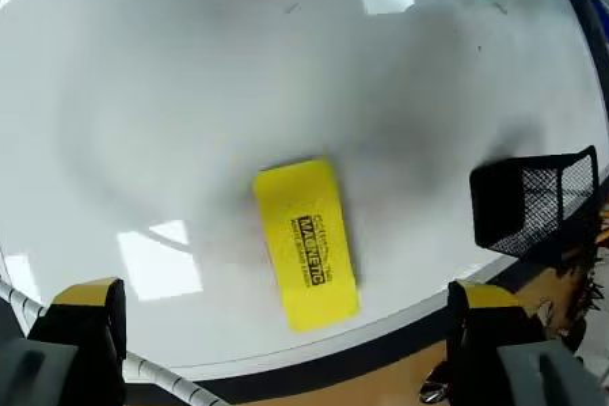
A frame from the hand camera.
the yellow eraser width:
47 mm.
